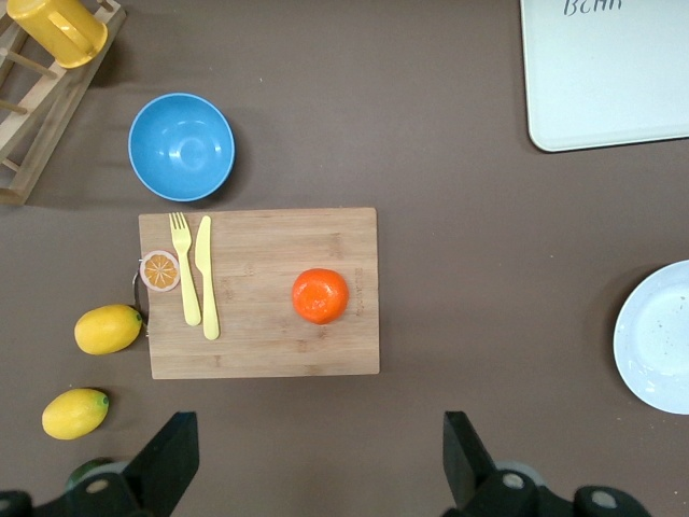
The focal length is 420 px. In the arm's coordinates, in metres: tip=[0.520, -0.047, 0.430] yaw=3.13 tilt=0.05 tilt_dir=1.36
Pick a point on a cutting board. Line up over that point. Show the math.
Cutting board: pixel (262, 248)
Spot straight below the gripper: (343, 266)
Error right in the picture ≈ -0.112 m
Error up in the picture ≈ 0.028 m
Picture right, in the arm's axes = (cos(yaw), sin(yaw)) = (cos(3.13), sin(3.13)) = (-1.000, 0.012)
Picture up, in the arm's axes = (-sin(yaw), cos(yaw)) = (-0.012, -1.000)
Move = error right · picture right + error up · picture up = -0.112 · (-1.000, 0.012) + 0.028 · (-0.012, -1.000) = (0.112, -0.029) m
New position = tip + move = (0.520, -0.047) + (0.112, -0.029) = (0.632, -0.076) m
Distance to move = √(0.112² + (-0.029)²) = 0.116 m
Lined up before the move (within 0.02 m)? 0.116 ≥ 0.02, so no
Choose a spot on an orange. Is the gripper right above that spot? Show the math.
Orange: pixel (319, 290)
Spot straight below the gripper: (343, 266)
Error right in the picture ≈ -0.030 m
Error up in the picture ≈ -0.020 m
Picture right, in the arm's axes = (cos(yaw), sin(yaw)) = (cos(3.13), sin(3.13)) = (-1.000, 0.012)
Picture up, in the arm's axes = (-sin(yaw), cos(yaw)) = (-0.012, -1.000)
Move = error right · picture right + error up · picture up = -0.030 · (-1.000, 0.012) + (-0.020) · (-0.012, -1.000) = (0.030, 0.020) m
New position = tip + move = (0.520, -0.047) + (0.030, 0.020) = (0.550, -0.027) m
Distance to move = √(0.030² + 0.020²) = 0.036 m
Lined up (within 0.02 m)? 0.036 ≥ 0.02, so no
